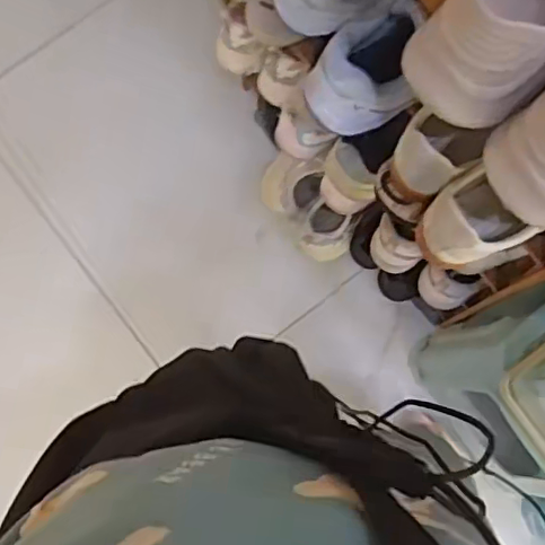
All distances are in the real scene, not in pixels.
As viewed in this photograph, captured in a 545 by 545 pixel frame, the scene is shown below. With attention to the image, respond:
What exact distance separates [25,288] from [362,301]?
761 millimetres

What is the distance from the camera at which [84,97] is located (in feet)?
5.232

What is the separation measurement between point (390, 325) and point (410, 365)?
9.2cm

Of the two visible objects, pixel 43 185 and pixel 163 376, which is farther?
pixel 43 185

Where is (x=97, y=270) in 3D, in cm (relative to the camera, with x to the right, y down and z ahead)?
(-37.3, -0.1, 145.0)

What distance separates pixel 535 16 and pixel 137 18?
1300 millimetres

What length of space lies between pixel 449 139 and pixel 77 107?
1147 millimetres

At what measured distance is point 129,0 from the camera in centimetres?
167.5

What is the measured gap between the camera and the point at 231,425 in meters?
0.419

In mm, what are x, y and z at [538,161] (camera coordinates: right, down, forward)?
(193, -80, 458)

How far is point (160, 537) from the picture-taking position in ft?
0.890

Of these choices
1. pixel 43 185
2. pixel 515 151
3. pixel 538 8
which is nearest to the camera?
pixel 515 151

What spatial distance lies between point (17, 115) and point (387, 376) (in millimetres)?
1008

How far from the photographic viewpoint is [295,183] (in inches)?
50.11

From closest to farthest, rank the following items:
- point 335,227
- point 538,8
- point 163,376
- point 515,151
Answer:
1. point 515,151
2. point 538,8
3. point 163,376
4. point 335,227

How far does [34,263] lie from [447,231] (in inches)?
45.42

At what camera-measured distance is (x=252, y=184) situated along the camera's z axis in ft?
4.738

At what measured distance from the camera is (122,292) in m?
1.424

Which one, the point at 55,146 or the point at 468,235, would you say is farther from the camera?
the point at 55,146

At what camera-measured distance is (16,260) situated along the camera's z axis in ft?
5.015

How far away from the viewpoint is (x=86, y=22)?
167.3 cm

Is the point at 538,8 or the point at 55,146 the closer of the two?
the point at 538,8

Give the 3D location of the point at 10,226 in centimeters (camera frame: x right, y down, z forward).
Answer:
(-57.8, -9.8, 152.3)
